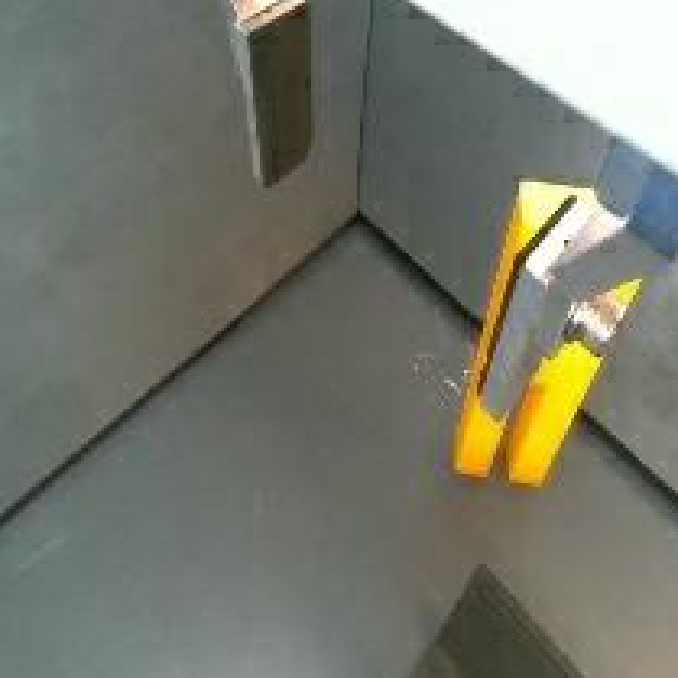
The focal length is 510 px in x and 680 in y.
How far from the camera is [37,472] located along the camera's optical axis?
0.978 feet

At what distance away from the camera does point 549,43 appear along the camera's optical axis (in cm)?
7.3

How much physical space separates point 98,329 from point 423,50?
0.276m

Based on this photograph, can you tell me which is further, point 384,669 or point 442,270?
point 442,270

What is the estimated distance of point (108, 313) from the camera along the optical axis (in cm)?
31.8

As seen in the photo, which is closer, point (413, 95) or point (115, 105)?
point (115, 105)

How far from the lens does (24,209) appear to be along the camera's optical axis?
295 millimetres

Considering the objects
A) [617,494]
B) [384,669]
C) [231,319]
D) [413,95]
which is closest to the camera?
[384,669]

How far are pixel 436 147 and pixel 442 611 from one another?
243mm

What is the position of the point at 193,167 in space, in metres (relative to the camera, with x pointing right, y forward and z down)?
(-0.098, 0.344, -0.086)

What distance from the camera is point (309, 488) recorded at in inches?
12.06

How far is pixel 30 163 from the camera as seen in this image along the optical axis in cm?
29.7

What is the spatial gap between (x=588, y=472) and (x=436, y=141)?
7.99 inches

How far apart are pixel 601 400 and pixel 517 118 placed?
0.153 meters

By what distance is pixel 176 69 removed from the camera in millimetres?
339

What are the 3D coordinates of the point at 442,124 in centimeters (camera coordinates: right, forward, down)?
(7.7, 37.7, -11.8)

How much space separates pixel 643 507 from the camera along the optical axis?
29.8 cm

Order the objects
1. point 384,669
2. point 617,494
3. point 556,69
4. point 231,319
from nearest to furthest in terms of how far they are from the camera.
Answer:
1. point 556,69
2. point 384,669
3. point 617,494
4. point 231,319

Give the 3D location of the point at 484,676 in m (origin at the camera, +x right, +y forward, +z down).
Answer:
(0.072, 0.242, 0.124)

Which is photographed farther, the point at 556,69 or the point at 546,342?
the point at 546,342

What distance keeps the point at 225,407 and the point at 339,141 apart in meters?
0.181

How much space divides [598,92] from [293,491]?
0.261 metres

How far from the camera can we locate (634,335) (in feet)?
1.003
